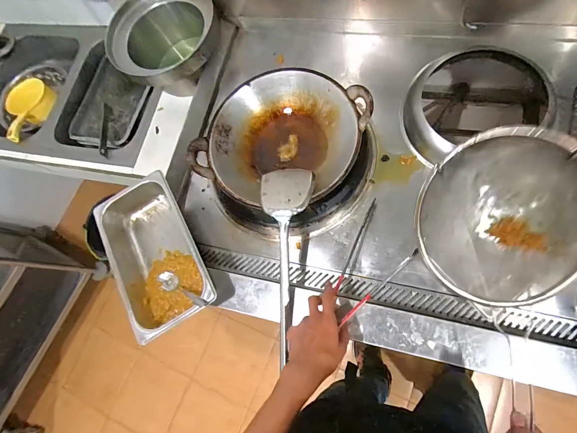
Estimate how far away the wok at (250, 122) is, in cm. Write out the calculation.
Edge pixels: (190, 143), (362, 142)
True span ≈ 38.7 cm
Span in pixels = √((362 - 190)² + (143 - 142)²) = 172 px
Focal length ≈ 310 px
Distance from the camera = focal length · true span / span in pixels = 310 · 38.7 / 172 = 69.8 cm
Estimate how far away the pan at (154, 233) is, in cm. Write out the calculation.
Edge pixels: (120, 190), (180, 322)
True span ≈ 31.7 cm
Span in pixels = √((180 - 120)² + (322 - 190)²) = 145 px
Distance from the camera = focal length · true span / span in pixels = 310 · 31.7 / 145 = 67.8 cm
